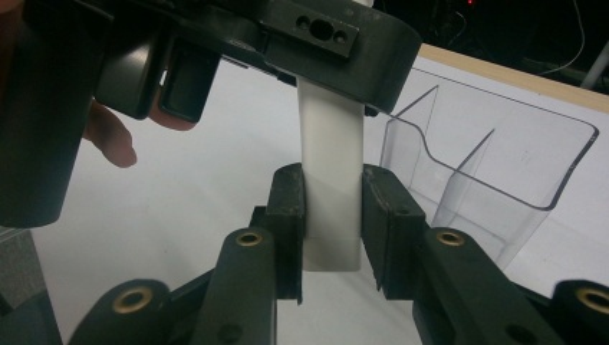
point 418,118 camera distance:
20.7 cm.
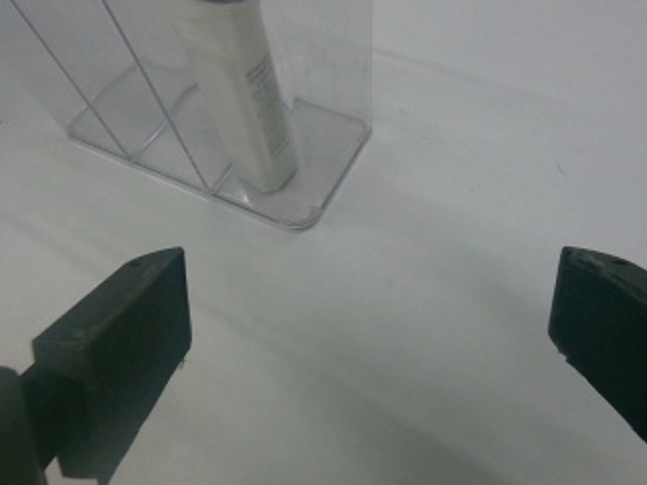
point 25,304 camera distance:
15.5 cm.
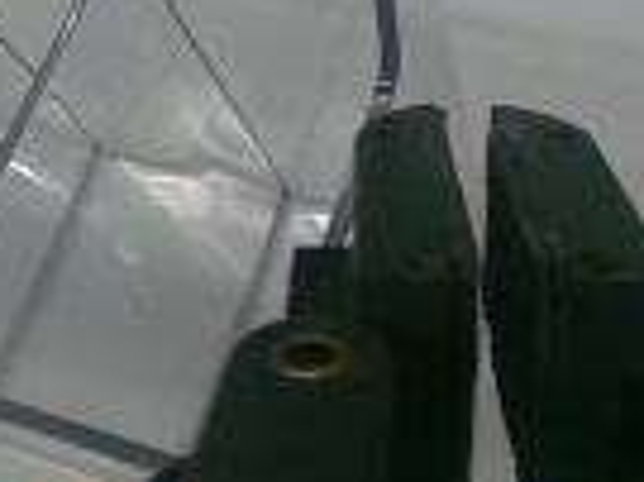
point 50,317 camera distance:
20.1 cm.
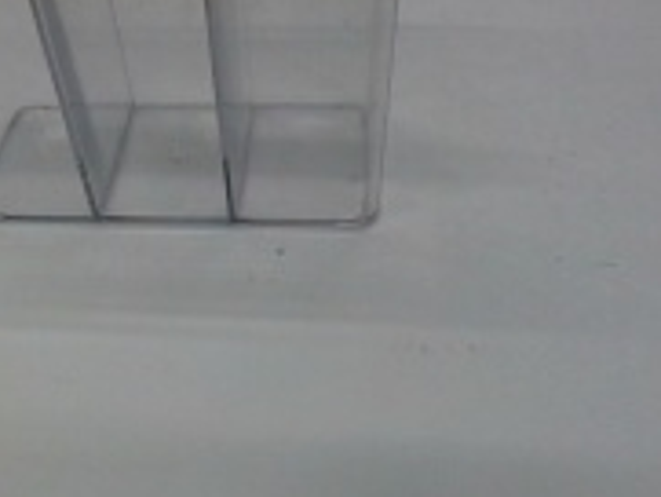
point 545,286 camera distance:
22.4 cm.
